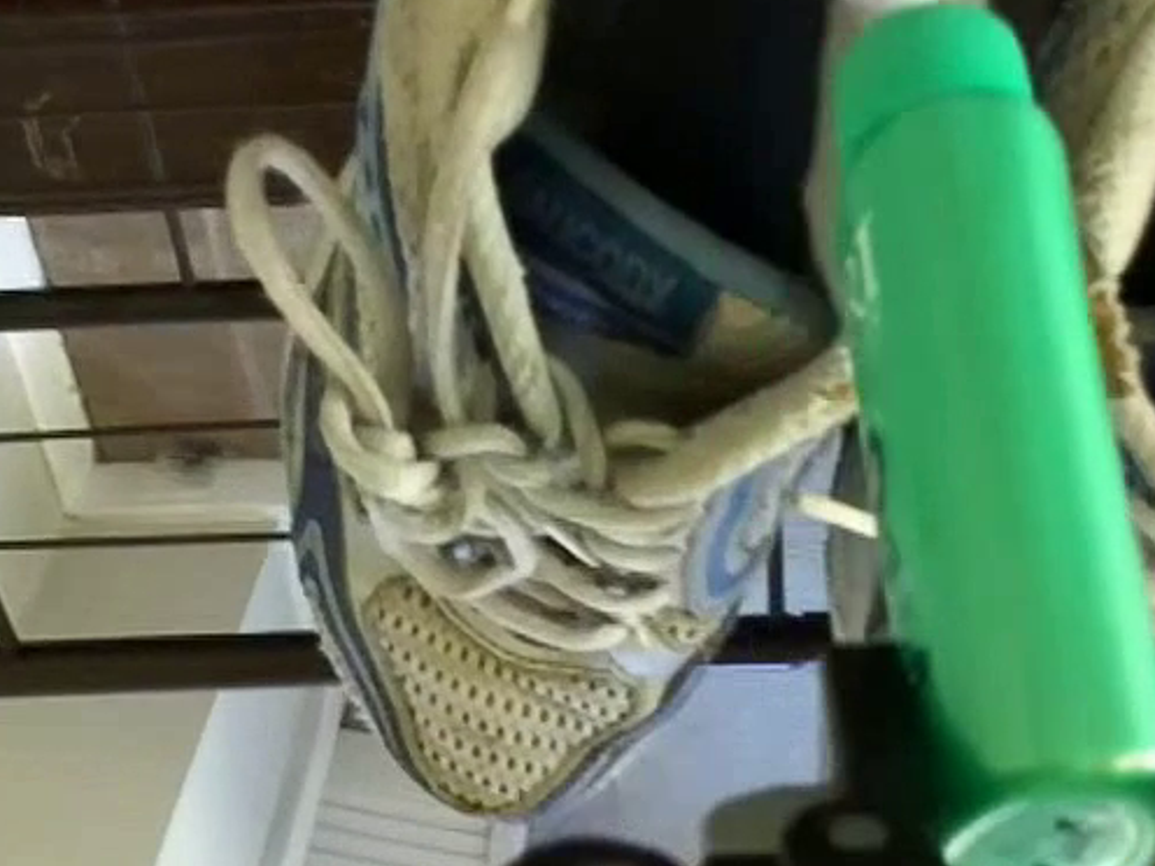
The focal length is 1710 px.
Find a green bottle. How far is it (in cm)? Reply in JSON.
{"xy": [1016, 448], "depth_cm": 15.7}
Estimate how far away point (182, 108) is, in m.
0.67
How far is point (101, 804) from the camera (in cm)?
136.5
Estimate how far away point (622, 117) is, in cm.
26.2
